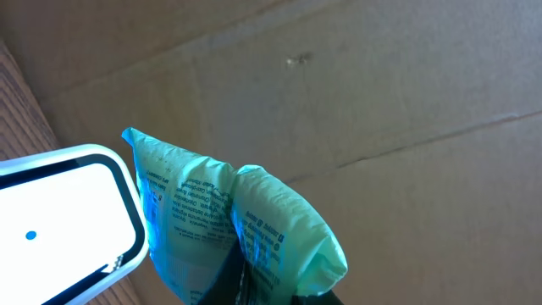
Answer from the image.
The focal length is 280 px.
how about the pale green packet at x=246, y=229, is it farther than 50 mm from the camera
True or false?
True

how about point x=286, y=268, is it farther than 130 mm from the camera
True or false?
False

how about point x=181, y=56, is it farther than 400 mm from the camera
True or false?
False

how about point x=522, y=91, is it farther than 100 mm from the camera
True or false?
True

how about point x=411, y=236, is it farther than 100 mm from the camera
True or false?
True

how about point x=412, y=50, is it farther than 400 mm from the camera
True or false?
False

